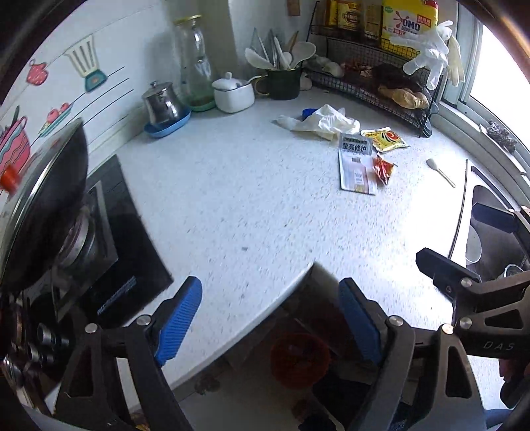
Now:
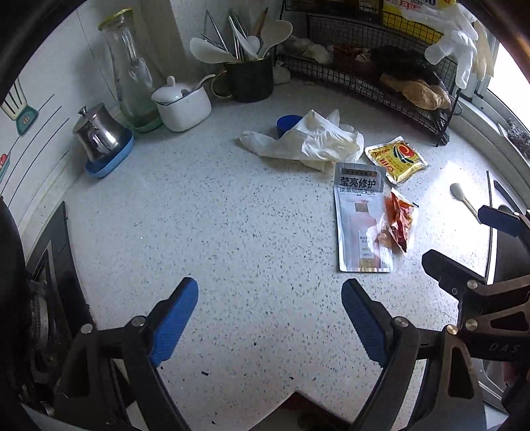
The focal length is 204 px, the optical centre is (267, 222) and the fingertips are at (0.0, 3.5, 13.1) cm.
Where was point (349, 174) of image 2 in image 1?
[348, 141]
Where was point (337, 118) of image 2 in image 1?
[343, 112]
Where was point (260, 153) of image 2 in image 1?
[290, 128]
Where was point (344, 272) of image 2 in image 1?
[344, 190]
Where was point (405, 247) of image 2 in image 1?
[386, 183]
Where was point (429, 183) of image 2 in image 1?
[408, 156]
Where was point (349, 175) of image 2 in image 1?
[348, 142]
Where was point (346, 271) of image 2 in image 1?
[345, 189]
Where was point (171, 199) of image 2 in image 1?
[219, 158]
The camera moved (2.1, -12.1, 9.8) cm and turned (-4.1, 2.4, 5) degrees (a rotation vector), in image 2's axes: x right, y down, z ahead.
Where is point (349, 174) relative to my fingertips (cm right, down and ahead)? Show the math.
Match in image 1: (348, 141)
Lens distortion: too large to triangulate
Depth by eye: about 21.2 cm
Right of the camera: about 9.2 cm
Down from the camera: about -5.4 cm
Offset = (right, down, depth) - fingertips = (9.2, -5.4, 21.2) - (0.0, 3.5, 13.1) = (9.2, -8.9, 8.1) cm
Between the fingers? no
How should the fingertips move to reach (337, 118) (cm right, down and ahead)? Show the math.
Match in image 1: (343, 112)
Lens distortion: too large to triangulate
Depth by eye: about 26.5 cm
Right of the camera: about 10.5 cm
Down from the camera: about -15.7 cm
Offset = (right, down, depth) - fingertips = (10.5, -15.7, 26.5) - (0.0, 3.5, 13.1) = (10.5, -19.2, 13.4) cm
Between the fingers? no
